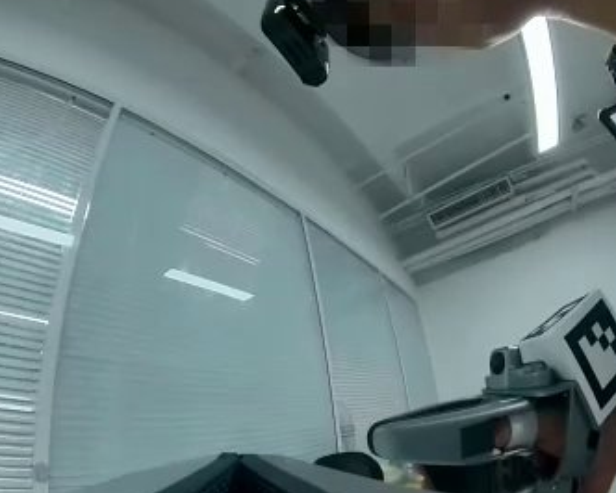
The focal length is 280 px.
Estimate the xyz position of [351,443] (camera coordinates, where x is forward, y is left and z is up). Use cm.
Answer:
(109.2, -24.6, -87.1)

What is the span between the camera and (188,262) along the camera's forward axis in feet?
2.836

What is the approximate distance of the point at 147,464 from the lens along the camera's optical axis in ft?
1.432

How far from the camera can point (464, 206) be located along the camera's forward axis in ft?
9.579

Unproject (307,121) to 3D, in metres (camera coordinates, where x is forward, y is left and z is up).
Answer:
(2.597, -0.023, 1.132)

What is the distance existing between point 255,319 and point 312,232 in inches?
33.64

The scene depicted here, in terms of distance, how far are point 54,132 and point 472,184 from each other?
3580mm

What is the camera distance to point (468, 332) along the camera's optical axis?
2.894 meters

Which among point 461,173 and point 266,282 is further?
point 461,173

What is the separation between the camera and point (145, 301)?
668 millimetres

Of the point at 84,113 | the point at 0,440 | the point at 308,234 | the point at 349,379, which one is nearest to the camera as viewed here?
the point at 0,440

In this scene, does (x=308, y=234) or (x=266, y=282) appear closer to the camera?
(x=266, y=282)

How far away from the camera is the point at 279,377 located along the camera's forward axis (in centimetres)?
93.4

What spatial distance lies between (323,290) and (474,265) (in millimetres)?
2566

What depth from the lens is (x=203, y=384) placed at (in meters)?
0.675

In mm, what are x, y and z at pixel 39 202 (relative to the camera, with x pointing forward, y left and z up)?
(547, 686, 167)

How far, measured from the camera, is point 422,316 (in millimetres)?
3246

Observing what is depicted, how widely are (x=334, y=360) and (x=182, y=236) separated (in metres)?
0.896

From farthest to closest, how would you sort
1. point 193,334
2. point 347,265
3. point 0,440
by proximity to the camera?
point 347,265
point 193,334
point 0,440

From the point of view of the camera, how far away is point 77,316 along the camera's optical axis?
1.619 feet

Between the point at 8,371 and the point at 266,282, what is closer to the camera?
the point at 8,371

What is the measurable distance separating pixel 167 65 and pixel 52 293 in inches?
58.10

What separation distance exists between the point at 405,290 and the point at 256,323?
2.347m
